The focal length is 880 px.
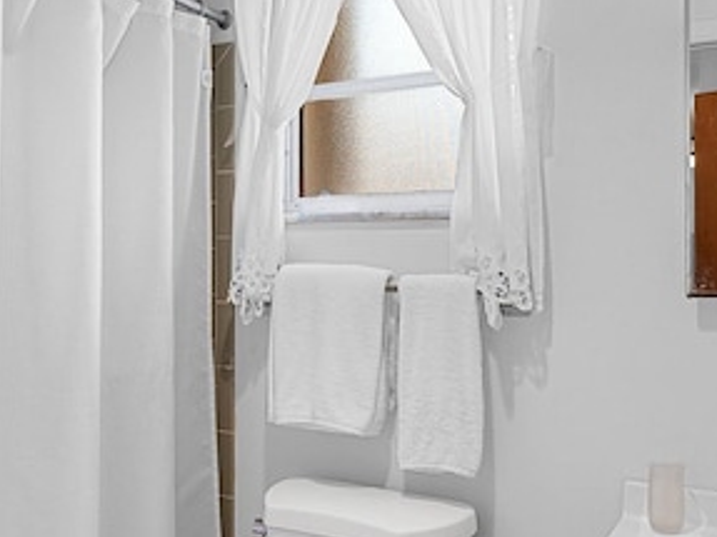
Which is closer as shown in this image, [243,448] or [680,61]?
[680,61]

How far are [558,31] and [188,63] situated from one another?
0.89 meters

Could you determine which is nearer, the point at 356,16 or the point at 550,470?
the point at 550,470

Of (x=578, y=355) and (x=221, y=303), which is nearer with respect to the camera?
(x=578, y=355)

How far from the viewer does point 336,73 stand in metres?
2.16

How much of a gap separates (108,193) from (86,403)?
0.48 meters

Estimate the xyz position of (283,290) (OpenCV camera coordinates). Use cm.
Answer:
(-17, 5, 205)

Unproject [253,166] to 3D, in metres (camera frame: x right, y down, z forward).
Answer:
(-0.25, -0.25, 2.14)

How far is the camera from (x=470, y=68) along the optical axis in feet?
6.09

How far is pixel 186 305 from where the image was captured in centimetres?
215

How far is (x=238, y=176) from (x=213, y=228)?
21cm

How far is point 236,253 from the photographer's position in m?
2.14

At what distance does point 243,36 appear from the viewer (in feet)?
7.09

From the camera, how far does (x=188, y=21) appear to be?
214 cm

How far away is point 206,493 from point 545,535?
0.85 meters

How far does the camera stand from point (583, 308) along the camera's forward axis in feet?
5.90

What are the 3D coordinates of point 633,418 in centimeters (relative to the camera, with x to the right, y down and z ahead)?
(55, 30, 174)

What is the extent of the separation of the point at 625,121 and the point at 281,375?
3.09 ft

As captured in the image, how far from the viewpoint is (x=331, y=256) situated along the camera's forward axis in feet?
6.91

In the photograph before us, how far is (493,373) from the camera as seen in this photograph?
1.89m

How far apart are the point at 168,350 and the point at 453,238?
27.8 inches
